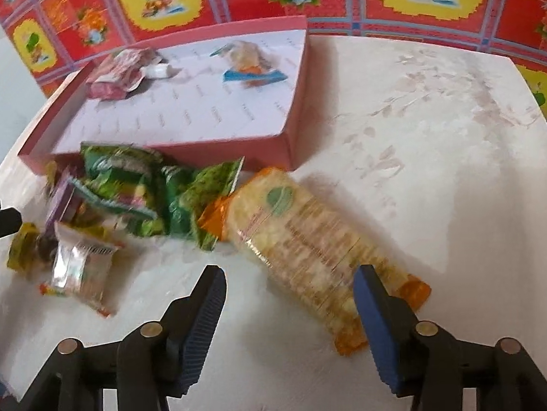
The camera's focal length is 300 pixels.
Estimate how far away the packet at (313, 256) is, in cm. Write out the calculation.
Physical size ~ 4.0 cm
Edge pixels: (285, 288), (344, 223)
Size in pixels = sqrt((344 - 285)**2 + (288 - 223)**2) = 88 px
Depth = focal length * physical size / size in pixels = 300 * 4.0 / 88 = 13.6 cm
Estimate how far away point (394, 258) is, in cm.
14.5
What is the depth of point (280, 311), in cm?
13.8
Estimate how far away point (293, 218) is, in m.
0.13
